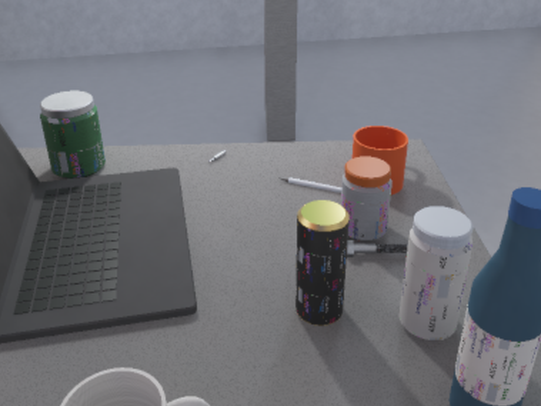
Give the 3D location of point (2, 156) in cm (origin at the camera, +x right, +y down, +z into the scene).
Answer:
(-37.3, -6.6, 78.3)

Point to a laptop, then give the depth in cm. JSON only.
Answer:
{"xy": [32, 229], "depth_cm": 77.5}

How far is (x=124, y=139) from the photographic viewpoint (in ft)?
9.311

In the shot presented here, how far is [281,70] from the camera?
261.2 cm

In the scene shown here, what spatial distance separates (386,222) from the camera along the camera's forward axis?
2.502 feet

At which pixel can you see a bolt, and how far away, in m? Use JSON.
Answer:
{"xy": [374, 249], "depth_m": 0.736}

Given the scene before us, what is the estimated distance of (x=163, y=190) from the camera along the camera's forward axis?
0.855 meters

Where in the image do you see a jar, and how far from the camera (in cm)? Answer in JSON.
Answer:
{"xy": [72, 135], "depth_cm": 86.1}

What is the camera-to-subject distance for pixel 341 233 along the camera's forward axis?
0.579 m

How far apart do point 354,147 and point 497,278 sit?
417 millimetres

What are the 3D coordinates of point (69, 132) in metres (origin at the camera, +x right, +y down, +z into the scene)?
(-0.307, -0.109, 0.857)

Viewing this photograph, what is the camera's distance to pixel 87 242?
749 mm

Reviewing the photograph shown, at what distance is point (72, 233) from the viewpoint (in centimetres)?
76.5

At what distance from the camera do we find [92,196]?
841mm
